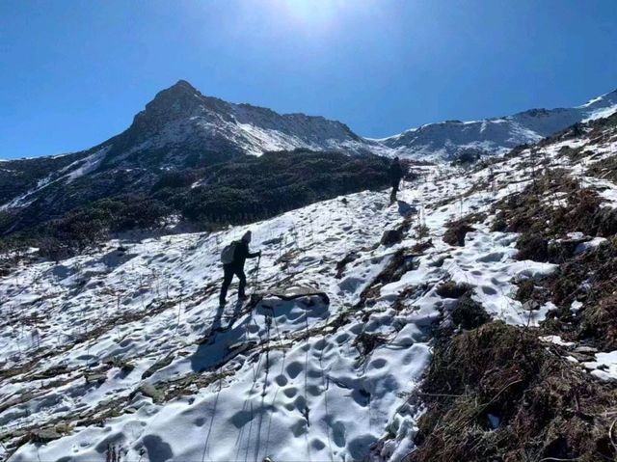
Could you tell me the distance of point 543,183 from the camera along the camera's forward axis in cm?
1121

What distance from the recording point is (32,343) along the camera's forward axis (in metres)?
10.9

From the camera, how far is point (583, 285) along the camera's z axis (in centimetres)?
565

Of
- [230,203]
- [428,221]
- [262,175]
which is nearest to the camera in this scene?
[428,221]

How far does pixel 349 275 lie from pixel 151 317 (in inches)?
203

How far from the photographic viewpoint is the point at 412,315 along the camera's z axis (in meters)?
6.56

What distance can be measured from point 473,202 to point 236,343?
30.7 ft

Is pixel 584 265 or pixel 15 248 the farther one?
pixel 15 248

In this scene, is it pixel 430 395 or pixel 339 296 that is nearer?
pixel 430 395

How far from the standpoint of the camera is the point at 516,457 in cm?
350

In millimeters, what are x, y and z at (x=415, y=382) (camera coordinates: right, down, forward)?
(1349, 1899, 5262)

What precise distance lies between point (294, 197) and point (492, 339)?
71.4 ft

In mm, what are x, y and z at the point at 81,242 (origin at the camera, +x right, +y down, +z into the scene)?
(-10760, 548, 19875)

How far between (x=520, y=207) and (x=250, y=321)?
692 cm

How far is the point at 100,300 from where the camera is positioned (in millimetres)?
13367

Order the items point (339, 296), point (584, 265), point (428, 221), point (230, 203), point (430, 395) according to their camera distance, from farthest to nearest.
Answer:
point (230, 203) → point (428, 221) → point (339, 296) → point (584, 265) → point (430, 395)

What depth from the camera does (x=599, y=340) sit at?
4.54m

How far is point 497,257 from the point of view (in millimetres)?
7734

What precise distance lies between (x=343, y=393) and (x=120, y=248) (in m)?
15.3

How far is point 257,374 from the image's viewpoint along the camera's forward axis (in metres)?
6.07

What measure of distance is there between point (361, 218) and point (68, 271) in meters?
11.5

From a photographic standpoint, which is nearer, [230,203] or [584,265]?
[584,265]

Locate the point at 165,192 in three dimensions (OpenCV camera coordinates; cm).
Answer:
(-1059, -285, 3102)
